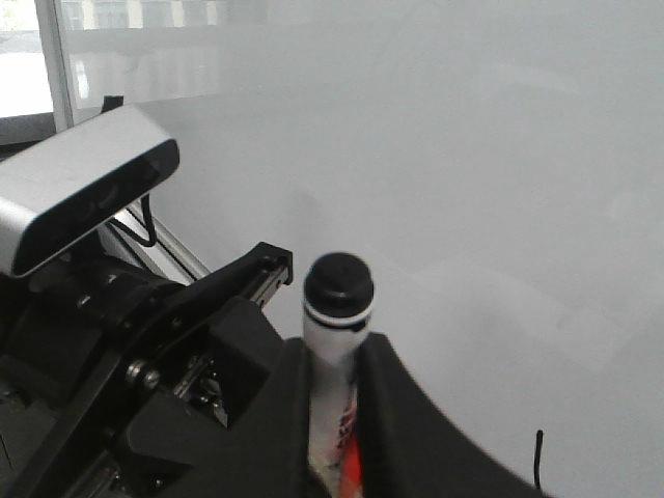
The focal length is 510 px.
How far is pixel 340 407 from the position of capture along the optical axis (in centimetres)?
11.8

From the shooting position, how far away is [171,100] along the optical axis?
48.2 cm

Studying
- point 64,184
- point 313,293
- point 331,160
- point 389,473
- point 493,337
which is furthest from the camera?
point 331,160

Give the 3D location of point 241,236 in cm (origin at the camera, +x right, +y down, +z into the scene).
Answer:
(-8.5, -0.2, 45.5)

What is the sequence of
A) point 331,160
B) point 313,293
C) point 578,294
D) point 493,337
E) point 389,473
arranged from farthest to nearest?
point 331,160 > point 493,337 > point 578,294 > point 313,293 > point 389,473

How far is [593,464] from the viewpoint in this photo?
25.1cm

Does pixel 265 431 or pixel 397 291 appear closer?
pixel 265 431

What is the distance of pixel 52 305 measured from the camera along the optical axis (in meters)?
0.189

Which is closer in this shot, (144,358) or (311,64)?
(144,358)

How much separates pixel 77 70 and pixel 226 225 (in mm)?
346

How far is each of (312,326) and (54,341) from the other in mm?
125

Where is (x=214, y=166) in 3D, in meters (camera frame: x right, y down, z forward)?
(-0.109, -0.064, 0.455)

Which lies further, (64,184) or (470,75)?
(470,75)

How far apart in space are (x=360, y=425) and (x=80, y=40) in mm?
657

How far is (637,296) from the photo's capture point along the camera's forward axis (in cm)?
21.8

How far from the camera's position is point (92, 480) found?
0.170 m

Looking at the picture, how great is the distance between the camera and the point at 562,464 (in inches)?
10.40

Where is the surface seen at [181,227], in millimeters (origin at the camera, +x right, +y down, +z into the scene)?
(-166, -11, 545)

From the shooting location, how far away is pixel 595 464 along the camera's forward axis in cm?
25.0

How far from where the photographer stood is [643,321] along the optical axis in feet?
0.717

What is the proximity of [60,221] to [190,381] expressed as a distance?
7.3 cm

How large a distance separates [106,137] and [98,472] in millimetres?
113

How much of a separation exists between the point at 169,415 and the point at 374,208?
0.615ft
